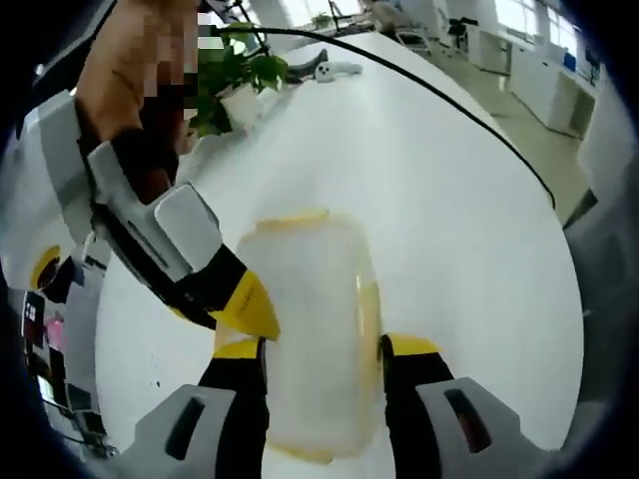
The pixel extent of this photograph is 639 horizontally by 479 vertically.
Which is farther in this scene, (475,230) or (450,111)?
(450,111)

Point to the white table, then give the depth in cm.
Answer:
[459,230], 18.8 cm

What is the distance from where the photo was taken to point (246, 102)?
1.178 feet

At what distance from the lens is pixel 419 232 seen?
20.2cm

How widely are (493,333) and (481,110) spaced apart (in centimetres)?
38.4

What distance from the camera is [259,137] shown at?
401 mm

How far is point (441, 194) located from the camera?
213mm

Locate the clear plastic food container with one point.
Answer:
[310,289]

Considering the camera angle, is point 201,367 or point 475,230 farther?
point 201,367

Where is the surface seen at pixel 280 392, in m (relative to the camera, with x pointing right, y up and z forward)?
(-0.043, -0.147, 0.164)

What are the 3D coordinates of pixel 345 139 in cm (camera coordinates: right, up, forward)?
(3.3, 16.0, 30.7)

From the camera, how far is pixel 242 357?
0.080 m

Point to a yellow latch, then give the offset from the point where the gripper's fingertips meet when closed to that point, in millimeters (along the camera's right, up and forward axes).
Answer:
[367,304], offset (41, -7, 57)

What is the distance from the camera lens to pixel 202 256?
2.56 inches

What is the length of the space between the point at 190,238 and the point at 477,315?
0.213 metres

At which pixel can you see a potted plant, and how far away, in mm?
(235, 75), 320 mm

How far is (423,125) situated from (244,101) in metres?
0.356

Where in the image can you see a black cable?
(449, 100)

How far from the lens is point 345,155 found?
288mm

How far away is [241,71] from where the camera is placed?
321mm

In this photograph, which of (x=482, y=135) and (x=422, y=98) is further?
(x=422, y=98)
